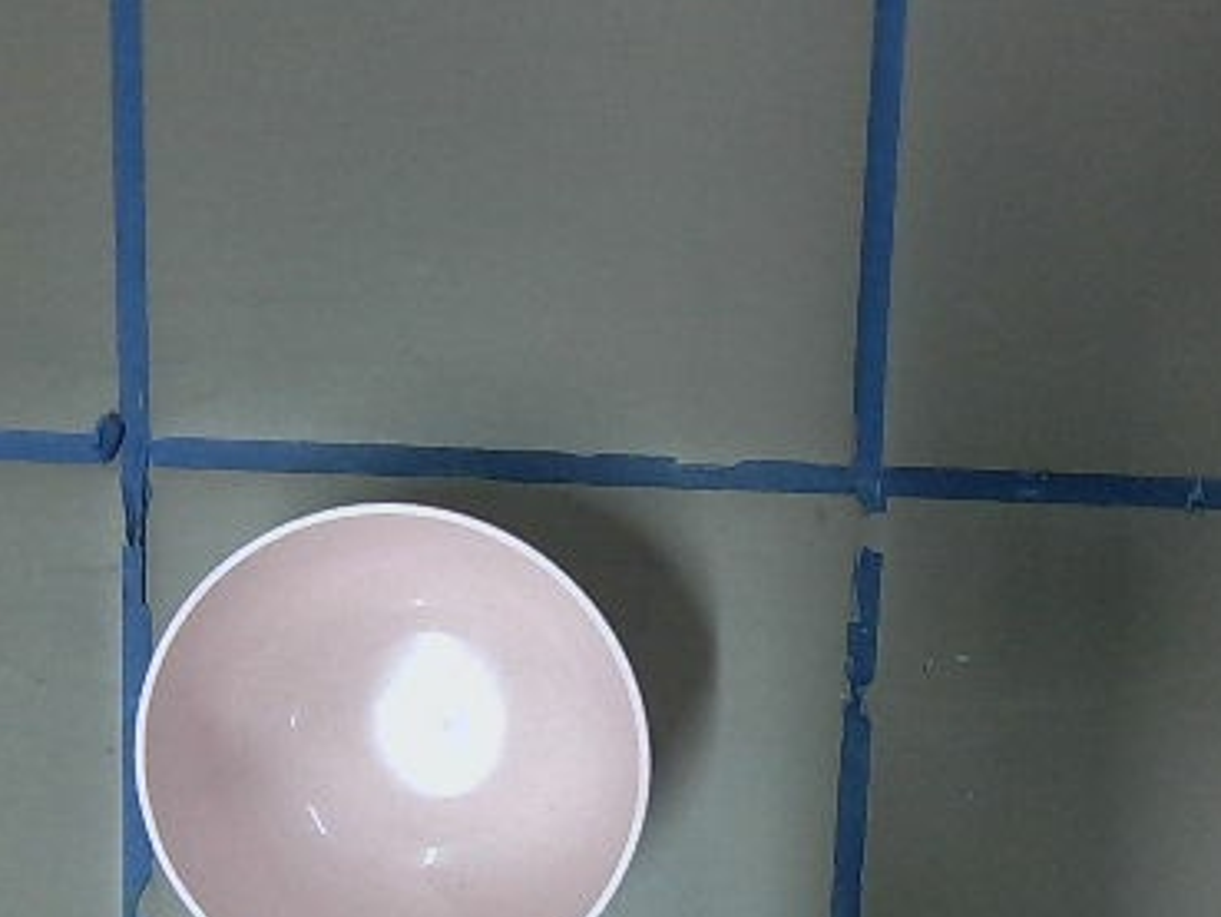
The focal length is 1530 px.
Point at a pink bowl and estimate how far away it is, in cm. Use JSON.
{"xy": [398, 759], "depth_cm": 51.0}
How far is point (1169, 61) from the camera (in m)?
0.476
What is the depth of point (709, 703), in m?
0.509
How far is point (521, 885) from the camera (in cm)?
49.8
